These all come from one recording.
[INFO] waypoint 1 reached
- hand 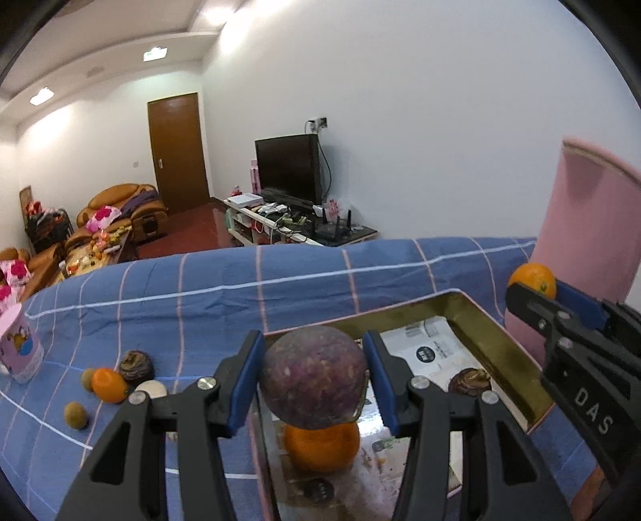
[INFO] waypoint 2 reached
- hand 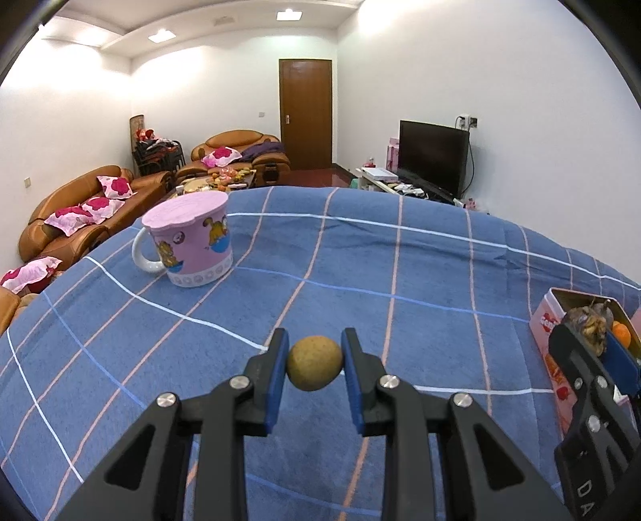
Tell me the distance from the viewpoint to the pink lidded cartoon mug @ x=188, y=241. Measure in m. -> 0.216
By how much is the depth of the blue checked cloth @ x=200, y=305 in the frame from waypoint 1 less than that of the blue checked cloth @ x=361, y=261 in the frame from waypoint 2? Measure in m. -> 0.039
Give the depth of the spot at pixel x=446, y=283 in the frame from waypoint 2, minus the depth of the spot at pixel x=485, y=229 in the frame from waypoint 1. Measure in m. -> -0.596
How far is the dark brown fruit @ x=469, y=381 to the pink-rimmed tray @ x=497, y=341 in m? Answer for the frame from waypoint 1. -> 0.048
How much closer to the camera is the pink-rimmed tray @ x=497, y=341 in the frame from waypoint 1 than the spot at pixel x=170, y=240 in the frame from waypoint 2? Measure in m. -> 0.049
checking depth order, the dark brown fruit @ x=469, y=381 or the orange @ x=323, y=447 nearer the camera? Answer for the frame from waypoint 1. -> orange
